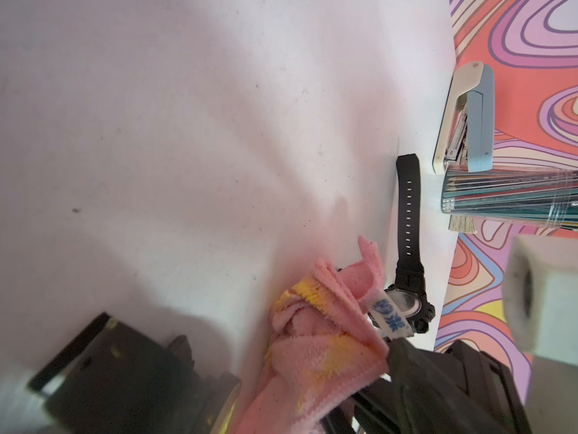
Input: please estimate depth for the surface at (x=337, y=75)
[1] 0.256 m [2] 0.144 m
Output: 2
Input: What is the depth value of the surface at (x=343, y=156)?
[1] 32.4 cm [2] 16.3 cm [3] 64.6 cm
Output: 2
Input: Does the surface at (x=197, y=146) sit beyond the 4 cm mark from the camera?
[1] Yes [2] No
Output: 1
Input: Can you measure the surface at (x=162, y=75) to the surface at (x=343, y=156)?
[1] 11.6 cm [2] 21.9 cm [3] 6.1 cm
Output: 1
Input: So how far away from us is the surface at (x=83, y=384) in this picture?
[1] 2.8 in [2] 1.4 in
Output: 1
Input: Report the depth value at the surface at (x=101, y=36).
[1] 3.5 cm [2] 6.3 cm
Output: 2
